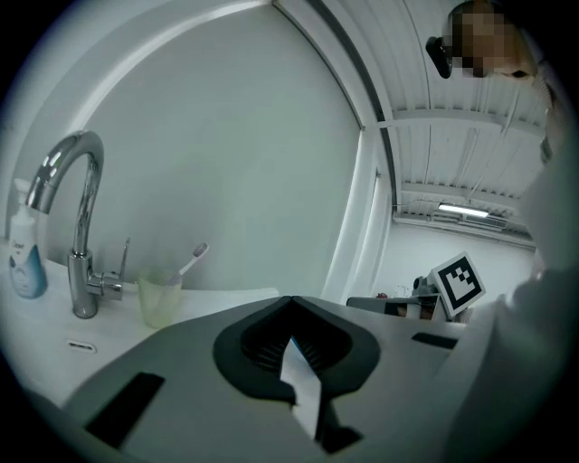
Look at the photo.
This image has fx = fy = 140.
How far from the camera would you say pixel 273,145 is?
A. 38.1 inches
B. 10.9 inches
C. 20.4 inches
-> C. 20.4 inches
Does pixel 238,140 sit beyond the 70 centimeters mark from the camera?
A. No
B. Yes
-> A. No
